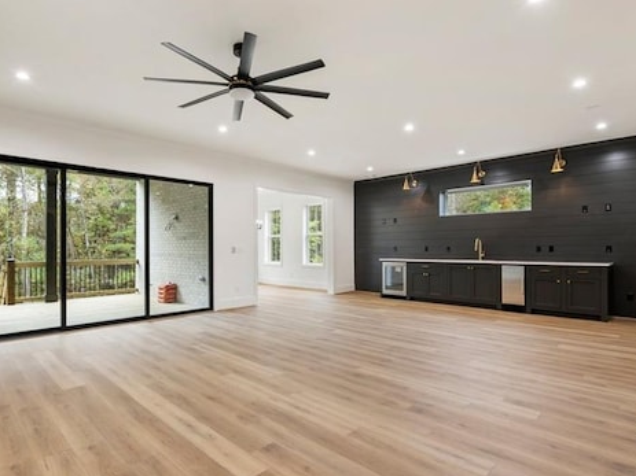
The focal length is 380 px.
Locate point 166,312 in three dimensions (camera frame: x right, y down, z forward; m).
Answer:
(-2.61, 1.28, 6.42)

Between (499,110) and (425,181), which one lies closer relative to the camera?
(499,110)

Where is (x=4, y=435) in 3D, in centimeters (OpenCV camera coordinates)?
(-197, 124, 230)

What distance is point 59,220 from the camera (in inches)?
206

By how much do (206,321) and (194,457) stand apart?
3977mm

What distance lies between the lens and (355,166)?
844 centimetres

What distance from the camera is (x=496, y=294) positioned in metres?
7.23

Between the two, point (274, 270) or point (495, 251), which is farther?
point (274, 270)

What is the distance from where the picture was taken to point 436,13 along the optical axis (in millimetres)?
2935

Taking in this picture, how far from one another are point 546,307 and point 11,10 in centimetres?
784

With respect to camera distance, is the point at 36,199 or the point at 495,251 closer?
the point at 36,199

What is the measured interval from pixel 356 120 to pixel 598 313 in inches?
191

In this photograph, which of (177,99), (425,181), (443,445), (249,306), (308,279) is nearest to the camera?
(443,445)

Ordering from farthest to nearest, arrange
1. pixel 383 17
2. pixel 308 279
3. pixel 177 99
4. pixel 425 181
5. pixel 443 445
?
1. pixel 308 279
2. pixel 425 181
3. pixel 177 99
4. pixel 383 17
5. pixel 443 445

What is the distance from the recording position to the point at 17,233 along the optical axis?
503 centimetres

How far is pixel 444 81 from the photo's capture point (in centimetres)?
414

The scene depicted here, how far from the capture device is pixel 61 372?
347 cm

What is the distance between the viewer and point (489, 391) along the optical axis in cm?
312

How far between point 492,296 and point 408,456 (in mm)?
5830

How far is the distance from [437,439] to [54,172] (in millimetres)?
5719

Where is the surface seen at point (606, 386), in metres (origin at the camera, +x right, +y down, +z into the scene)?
(2.40, 1.24, 3.24)

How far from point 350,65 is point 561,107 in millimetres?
2992

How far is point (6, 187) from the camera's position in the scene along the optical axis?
16.3 feet
